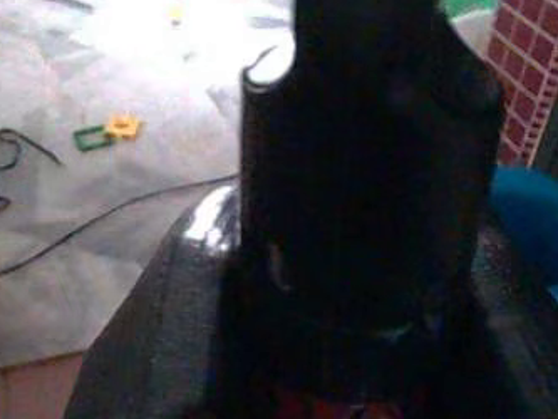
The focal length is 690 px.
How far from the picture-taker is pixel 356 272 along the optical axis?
6.0 cm

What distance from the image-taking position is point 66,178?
1312 mm

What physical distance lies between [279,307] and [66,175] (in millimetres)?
1320

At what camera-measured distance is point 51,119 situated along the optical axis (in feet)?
4.761

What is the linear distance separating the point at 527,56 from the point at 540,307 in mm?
1066

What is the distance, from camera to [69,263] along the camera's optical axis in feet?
3.768

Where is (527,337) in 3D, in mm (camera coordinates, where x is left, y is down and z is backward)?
(-23, 12, -63)

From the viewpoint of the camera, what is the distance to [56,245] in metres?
1.177

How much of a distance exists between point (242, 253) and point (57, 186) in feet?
4.234

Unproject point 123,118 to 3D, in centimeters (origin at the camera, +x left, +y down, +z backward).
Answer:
(33.8, -19.9, -146.9)

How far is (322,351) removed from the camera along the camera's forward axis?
0.211 ft

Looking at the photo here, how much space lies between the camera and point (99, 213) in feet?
4.082

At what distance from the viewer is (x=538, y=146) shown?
108.0 centimetres

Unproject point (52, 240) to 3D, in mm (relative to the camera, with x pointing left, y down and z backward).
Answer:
(393, 53, -1187)

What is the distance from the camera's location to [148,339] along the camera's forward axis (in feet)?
0.210

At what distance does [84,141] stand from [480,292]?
140.6cm

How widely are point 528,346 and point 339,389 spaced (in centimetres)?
1.8

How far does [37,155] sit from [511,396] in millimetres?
1400
